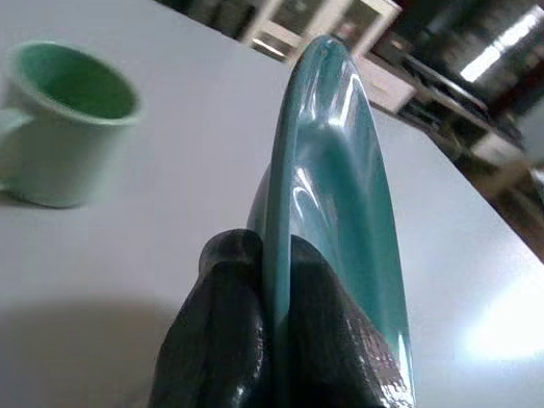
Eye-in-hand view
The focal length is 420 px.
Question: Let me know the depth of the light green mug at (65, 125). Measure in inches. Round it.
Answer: 9 inches

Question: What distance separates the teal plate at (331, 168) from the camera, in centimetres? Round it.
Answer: 20 centimetres

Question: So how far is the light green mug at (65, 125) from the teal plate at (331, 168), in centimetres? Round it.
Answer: 15 centimetres

